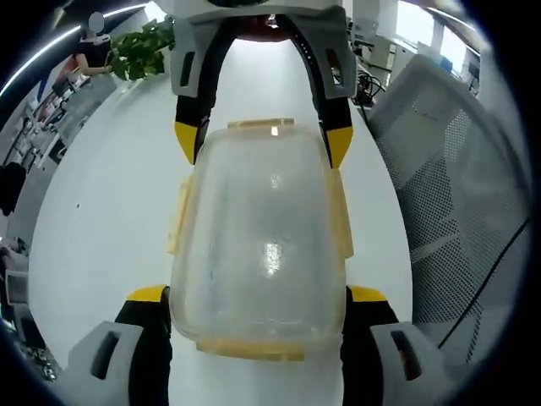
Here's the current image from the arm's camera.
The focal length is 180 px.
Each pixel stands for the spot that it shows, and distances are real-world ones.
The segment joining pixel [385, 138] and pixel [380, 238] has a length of 17 cm.
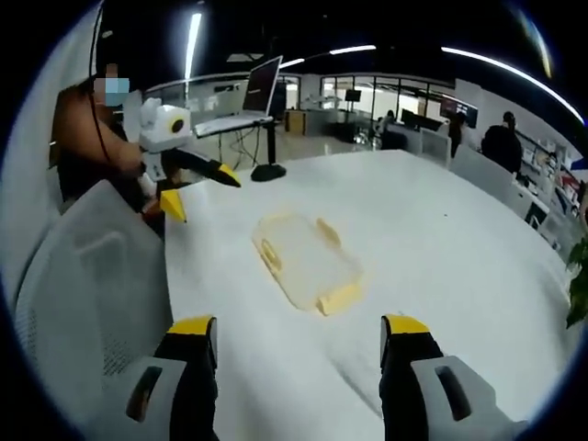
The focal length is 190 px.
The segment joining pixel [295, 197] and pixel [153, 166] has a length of 31 cm.
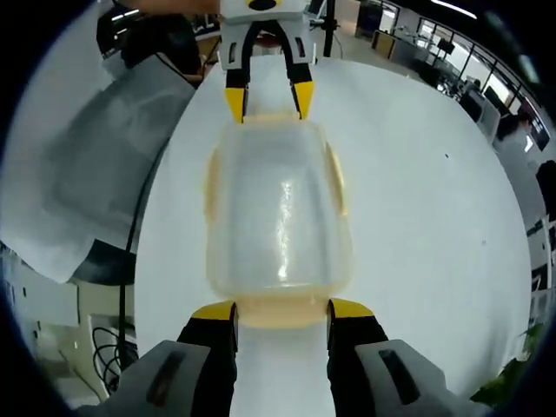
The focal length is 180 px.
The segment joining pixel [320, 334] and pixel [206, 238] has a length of 17 cm.
